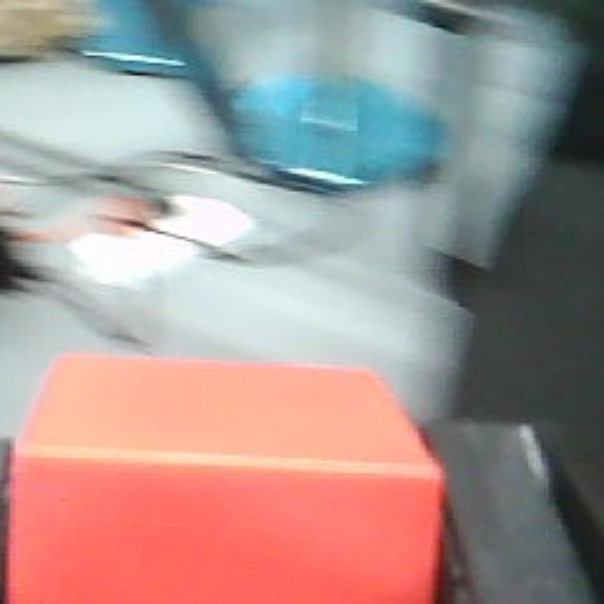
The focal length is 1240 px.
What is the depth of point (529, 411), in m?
0.945
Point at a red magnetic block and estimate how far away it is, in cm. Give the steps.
Location: (220, 544)
Edge pixels: (9, 586), (431, 602)
Size in the image = sqrt((431 - 9)**2 + (602 - 586)**2) = 422 px
Real size ~ 3.2 cm
Distance from the camera = focal length * real size / size in the image = 1240 * 3.2 / 422 = 9.4 cm
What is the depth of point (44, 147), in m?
2.015
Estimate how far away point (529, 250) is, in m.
1.176
